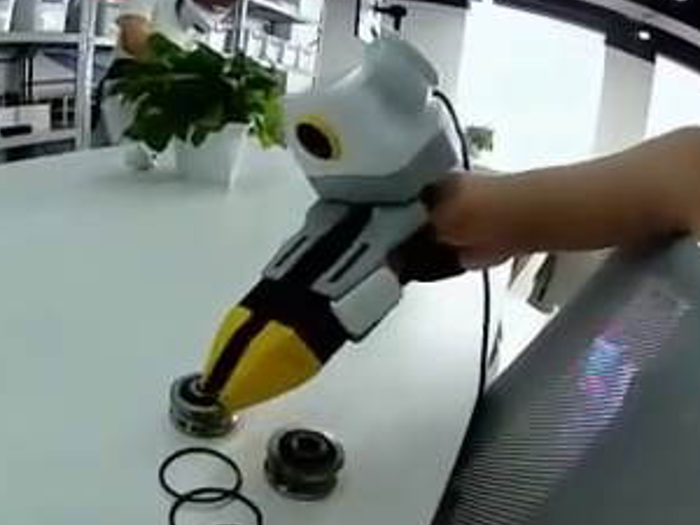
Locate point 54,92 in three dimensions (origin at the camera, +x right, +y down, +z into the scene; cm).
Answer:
(-173.6, -116.5, 256.9)

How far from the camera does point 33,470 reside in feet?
0.65

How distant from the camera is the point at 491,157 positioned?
18.161 feet

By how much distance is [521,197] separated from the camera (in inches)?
10.89

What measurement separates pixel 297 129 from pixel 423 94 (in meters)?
0.07

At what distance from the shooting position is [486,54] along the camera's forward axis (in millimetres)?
5363

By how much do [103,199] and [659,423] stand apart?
0.79 m

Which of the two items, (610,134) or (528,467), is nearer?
(528,467)

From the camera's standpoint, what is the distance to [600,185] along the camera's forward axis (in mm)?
291

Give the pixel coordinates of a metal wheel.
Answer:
(199, 404)

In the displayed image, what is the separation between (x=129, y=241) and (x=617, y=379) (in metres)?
0.52

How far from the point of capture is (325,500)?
9.18 inches

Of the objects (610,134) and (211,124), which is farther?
(610,134)

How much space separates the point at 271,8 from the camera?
3950 millimetres

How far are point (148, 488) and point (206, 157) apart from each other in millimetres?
805

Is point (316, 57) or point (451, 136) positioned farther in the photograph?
point (316, 57)

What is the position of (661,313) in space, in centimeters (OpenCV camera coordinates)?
(18.9, 1.9, 25.3)

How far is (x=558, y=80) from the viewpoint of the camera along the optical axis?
16.963 feet
